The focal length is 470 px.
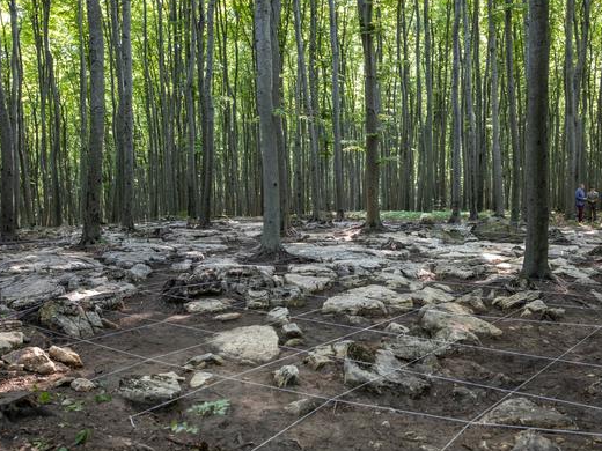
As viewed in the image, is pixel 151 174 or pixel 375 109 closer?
pixel 375 109

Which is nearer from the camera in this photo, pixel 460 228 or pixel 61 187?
pixel 460 228

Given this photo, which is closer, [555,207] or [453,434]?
[453,434]

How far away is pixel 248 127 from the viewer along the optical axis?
24.2 metres

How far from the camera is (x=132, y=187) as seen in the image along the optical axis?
1226 centimetres

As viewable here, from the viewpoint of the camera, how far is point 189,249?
28.9 ft

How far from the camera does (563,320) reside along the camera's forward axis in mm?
4467

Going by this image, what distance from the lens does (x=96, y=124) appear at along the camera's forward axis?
8.94 m

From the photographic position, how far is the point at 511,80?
1277 centimetres

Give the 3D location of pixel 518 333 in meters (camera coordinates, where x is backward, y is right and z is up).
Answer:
(-4.15, 1.95, -0.97)

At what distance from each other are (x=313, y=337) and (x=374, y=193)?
278 inches

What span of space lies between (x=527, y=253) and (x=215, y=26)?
60.1ft

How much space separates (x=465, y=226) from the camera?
42.1 ft

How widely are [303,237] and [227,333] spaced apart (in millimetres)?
6515

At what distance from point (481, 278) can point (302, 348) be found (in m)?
3.40

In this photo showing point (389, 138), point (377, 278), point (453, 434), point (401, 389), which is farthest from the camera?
point (389, 138)

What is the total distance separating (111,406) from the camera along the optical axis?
9.38 ft

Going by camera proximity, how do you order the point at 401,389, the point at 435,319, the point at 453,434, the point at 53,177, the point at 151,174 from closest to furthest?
1. the point at 453,434
2. the point at 401,389
3. the point at 435,319
4. the point at 53,177
5. the point at 151,174

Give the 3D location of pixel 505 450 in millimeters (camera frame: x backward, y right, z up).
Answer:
(-2404, 1057, -1165)

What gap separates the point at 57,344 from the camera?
4.05m

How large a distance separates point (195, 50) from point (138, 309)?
455 inches

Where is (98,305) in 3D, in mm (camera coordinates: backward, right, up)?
(-4969, -2045, -817)

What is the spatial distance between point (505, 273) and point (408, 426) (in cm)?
429
